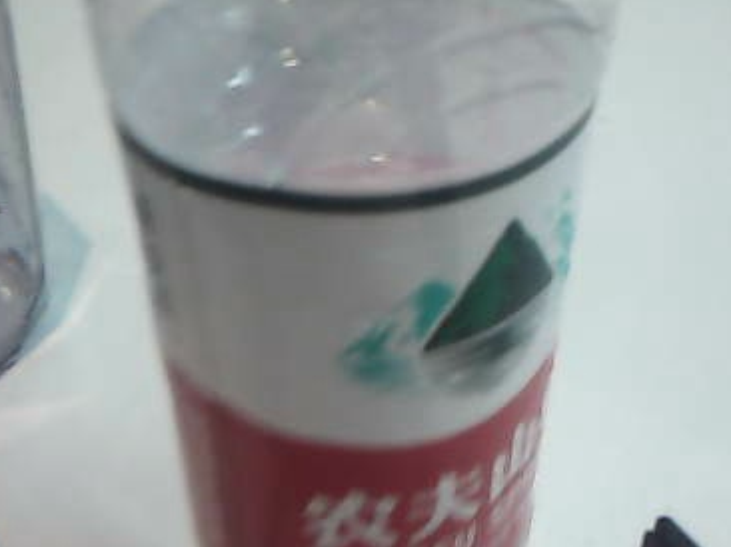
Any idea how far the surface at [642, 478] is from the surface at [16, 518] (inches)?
5.6
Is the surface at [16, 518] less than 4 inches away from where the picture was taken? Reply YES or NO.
NO
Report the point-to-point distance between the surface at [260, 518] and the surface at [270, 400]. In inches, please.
1.0
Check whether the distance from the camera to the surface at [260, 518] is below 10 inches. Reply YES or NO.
YES
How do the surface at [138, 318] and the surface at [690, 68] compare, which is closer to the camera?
surface at [138, 318]
